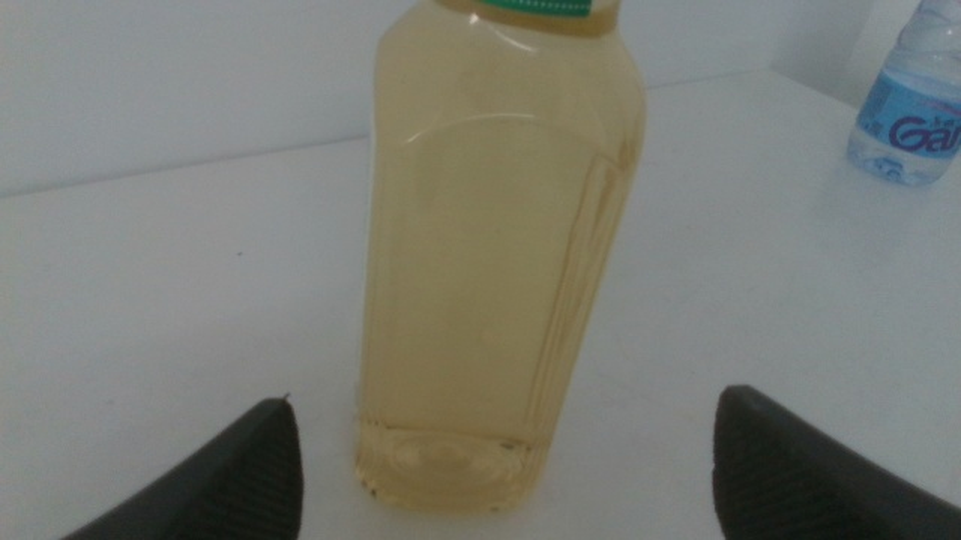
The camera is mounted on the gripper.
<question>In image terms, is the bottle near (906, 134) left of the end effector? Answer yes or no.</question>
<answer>no</answer>
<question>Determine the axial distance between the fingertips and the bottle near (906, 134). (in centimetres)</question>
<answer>32.8 centimetres</answer>
